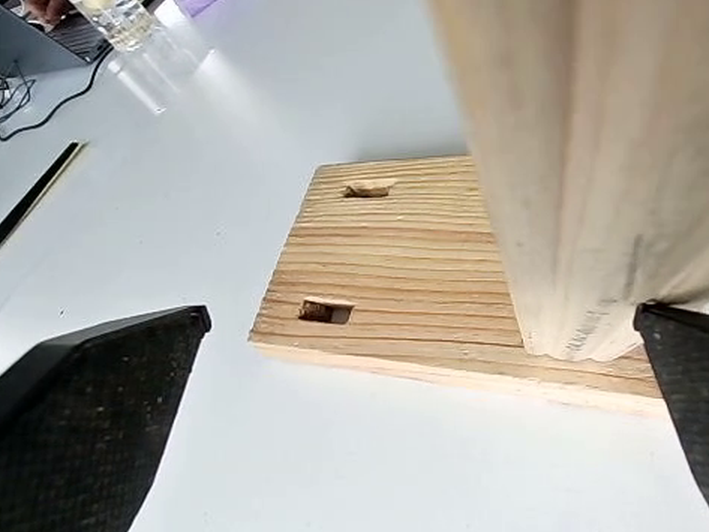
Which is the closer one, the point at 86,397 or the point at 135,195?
the point at 86,397

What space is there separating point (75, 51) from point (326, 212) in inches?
26.77

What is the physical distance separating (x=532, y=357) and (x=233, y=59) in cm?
50.0

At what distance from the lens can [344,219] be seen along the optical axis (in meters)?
0.268

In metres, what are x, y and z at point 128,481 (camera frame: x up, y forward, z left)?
(-0.034, 0.074, 0.035)

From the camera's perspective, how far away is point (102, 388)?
0.071 metres

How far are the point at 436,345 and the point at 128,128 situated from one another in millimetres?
498

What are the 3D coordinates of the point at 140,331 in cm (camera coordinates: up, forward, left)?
(-1.1, 8.2, 3.6)

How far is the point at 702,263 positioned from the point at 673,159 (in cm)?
2.3

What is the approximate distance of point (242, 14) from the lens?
0.604 m

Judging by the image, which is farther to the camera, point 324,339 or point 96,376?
point 324,339

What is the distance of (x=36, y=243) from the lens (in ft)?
1.617

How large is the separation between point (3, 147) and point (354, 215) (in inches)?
25.27

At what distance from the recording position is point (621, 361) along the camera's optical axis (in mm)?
167

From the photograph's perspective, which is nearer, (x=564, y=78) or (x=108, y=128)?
(x=564, y=78)

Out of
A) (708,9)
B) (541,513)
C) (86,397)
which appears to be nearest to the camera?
(708,9)

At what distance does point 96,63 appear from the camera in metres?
0.717

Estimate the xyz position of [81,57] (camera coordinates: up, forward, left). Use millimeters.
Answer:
(302, 730, 393)

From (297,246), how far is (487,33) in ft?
0.717

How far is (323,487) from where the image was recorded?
222 millimetres

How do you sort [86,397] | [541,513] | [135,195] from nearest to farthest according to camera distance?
[86,397] → [541,513] → [135,195]

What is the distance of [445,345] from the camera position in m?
0.199

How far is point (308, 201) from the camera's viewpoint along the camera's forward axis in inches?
11.42
